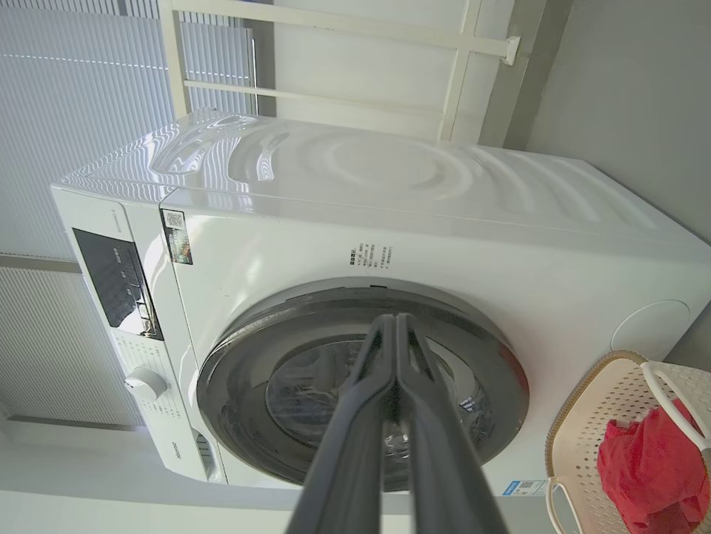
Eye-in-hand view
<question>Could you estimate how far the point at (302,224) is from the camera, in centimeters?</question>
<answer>40.9 cm from the camera.</answer>
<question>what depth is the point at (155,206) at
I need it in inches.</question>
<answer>About 16.1 in.</answer>
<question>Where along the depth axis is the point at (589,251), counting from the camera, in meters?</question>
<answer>0.406 m from the camera.</answer>
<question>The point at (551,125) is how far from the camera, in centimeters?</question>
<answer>It's about 96.8 cm away.</answer>
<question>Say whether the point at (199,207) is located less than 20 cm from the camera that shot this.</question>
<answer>No.</answer>
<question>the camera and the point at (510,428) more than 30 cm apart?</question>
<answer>Yes.</answer>
